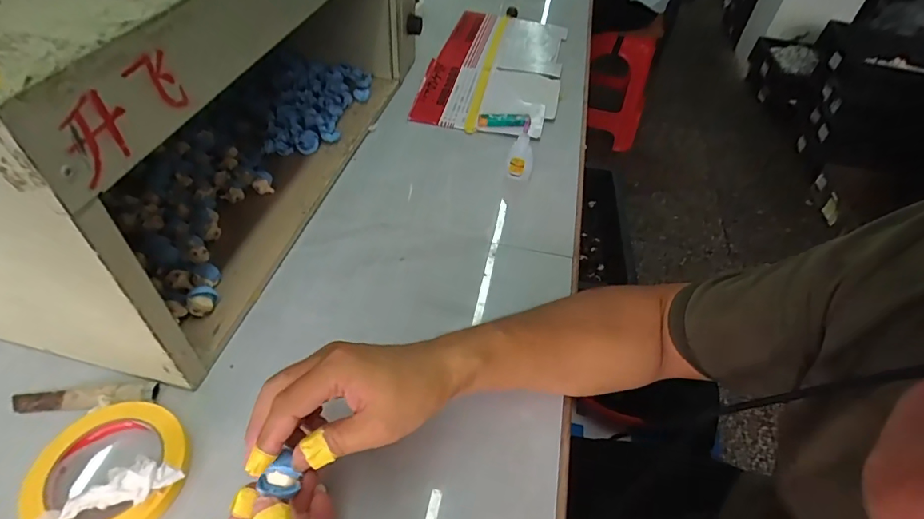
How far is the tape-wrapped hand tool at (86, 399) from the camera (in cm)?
42.1
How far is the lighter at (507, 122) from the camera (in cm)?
74.0
